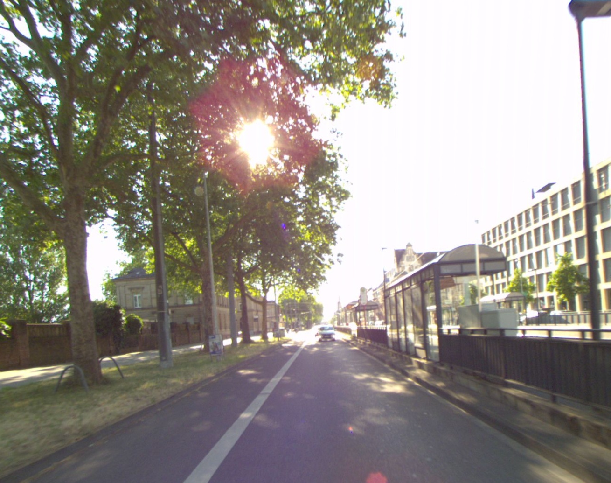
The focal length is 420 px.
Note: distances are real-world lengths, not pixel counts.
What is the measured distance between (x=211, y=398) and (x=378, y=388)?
13.2ft

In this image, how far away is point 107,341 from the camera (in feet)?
98.6

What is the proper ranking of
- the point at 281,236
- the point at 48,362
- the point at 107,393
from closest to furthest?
the point at 107,393
the point at 48,362
the point at 281,236

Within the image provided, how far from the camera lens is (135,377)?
1429 cm

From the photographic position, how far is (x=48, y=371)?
19341mm

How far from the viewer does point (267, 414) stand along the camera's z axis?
24.4 ft

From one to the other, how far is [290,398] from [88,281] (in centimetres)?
699

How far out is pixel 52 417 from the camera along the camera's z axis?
7.78 meters

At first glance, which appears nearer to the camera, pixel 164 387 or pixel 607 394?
pixel 607 394

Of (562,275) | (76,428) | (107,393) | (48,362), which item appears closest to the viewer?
(76,428)

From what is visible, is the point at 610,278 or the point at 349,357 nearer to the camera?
the point at 349,357

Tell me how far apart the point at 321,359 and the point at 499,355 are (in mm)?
12814

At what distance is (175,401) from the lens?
28.9 feet

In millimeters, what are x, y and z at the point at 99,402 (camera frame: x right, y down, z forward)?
(-4718, 3678, 9345)

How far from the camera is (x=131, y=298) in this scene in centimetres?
6015

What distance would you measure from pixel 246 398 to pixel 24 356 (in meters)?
17.9

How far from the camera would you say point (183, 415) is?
7.75m

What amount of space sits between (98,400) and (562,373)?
9481mm

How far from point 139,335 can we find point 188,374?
76.8 ft

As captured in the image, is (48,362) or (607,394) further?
(48,362)

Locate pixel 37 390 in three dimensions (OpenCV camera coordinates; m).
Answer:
(-7.73, 4.31, 11.88)

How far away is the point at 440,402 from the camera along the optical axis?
779 centimetres

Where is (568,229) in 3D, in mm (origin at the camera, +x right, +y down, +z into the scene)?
(37621, -1359, 60945)
